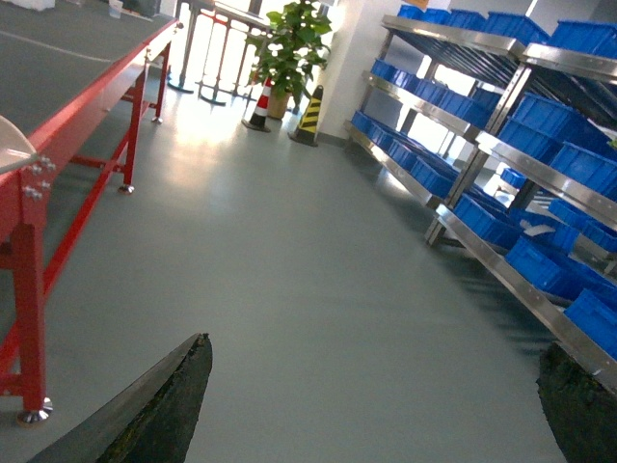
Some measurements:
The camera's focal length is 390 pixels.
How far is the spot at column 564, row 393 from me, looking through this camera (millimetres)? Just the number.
83
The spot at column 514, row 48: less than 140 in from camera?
yes
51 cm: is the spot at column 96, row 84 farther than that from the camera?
yes
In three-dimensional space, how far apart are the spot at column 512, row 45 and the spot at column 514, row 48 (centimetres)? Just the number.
2.7
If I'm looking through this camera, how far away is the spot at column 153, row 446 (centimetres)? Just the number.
7.4
